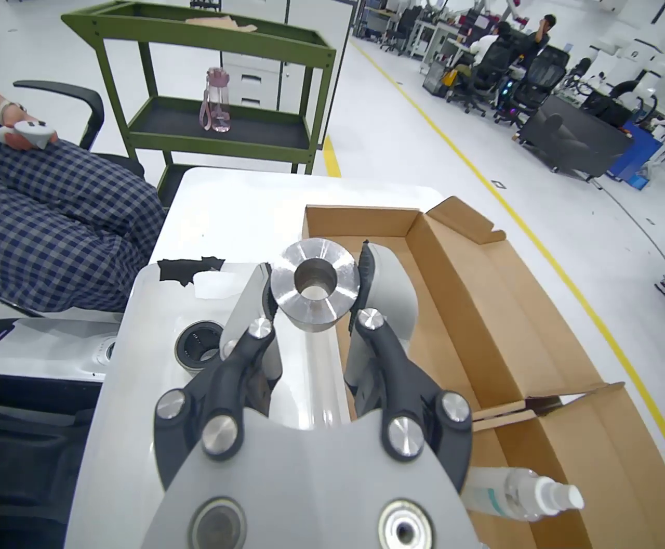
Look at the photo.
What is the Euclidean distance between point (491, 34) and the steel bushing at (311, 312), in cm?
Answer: 521.5 centimeters
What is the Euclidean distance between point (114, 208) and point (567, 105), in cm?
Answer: 407.7 centimeters
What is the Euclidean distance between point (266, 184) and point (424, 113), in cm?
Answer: 329.3 centimeters
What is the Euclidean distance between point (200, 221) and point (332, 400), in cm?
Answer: 37.1 centimeters
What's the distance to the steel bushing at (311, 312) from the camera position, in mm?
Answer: 107 millimeters
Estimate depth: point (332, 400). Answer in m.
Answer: 0.224 meters
